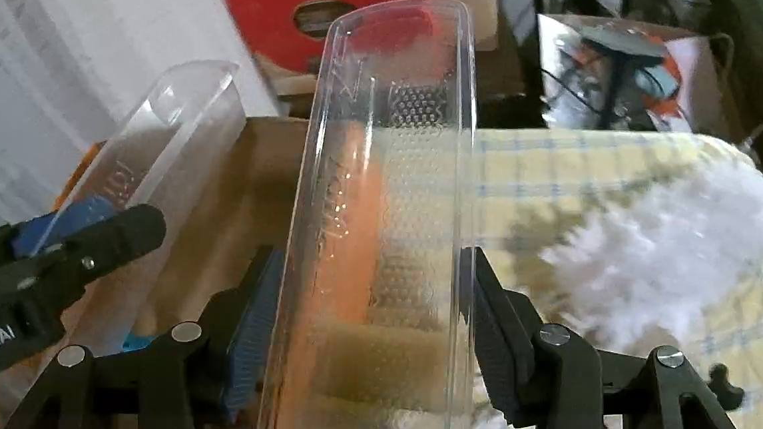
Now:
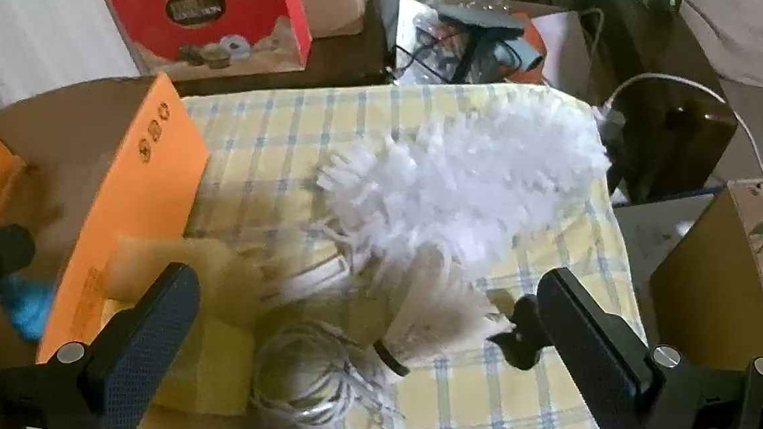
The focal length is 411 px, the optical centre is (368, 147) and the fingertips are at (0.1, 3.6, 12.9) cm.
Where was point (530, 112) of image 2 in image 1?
[733, 186]
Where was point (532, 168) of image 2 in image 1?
[735, 244]
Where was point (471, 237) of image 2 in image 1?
[683, 312]
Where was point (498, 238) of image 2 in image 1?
[698, 309]
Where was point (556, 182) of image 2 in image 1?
[748, 256]
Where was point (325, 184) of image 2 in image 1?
[552, 259]
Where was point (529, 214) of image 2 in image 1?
[726, 287]
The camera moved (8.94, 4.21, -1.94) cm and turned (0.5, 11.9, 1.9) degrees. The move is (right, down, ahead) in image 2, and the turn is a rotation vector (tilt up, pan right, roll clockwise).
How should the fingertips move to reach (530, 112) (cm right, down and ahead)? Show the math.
Match in image 1: (733, 186)
Lens distortion: too large to triangulate
Depth ≈ 24.5 cm
Right of the camera ≈ 10.3 cm
Down from the camera ≈ -2.2 cm
Offset = (right, down, depth) - fingertips = (10.3, -2.2, 24.5) - (0.1, 3.6, 12.9) = (10.2, -5.8, 11.6) cm
If I closed now, would that point be between the fingertips? no
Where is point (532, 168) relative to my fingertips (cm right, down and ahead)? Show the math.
Match in image 1: (735, 244)
Lens distortion: too large to triangulate
Depth ≈ 23.6 cm
Right of the camera ≈ 10.0 cm
Down from the camera ≈ 1.3 cm
Offset = (right, down, depth) - fingertips = (10.0, 1.3, 23.6) - (0.1, 3.6, 12.9) = (9.9, -2.3, 10.7) cm
If I closed now, would that point be between the fingertips? no
